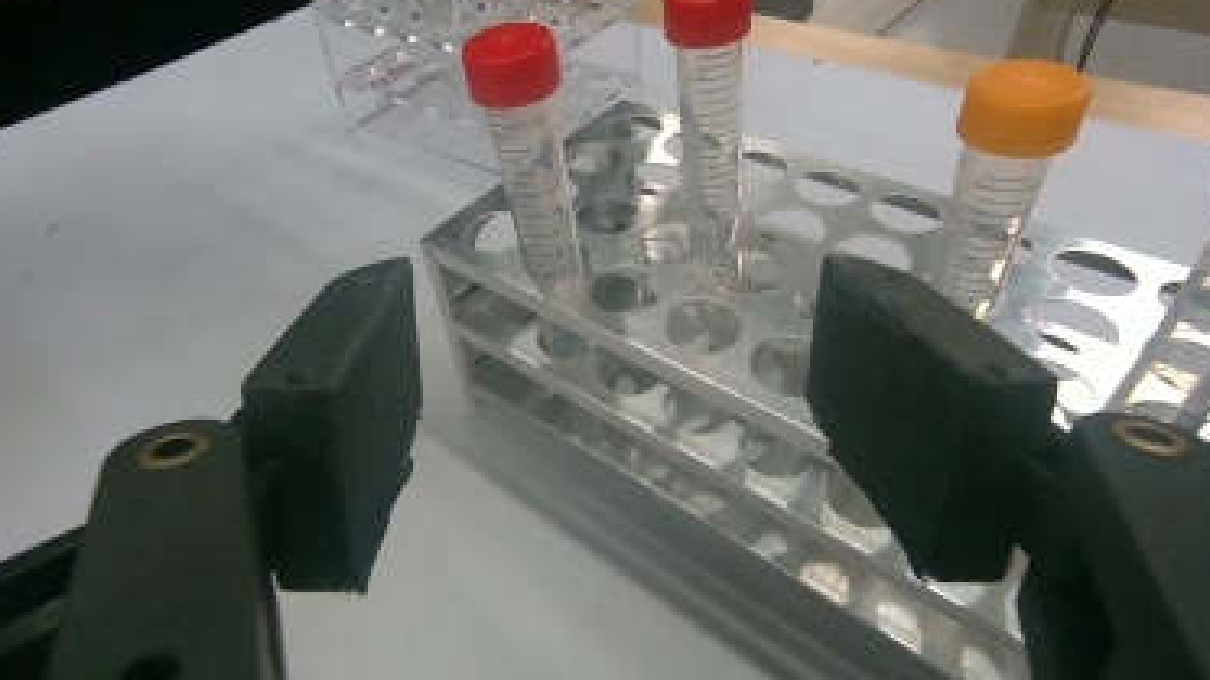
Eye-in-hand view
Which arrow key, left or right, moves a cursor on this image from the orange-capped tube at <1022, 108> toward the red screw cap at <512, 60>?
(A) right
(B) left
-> (B) left
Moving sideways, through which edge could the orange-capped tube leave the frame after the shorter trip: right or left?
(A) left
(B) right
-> (B) right
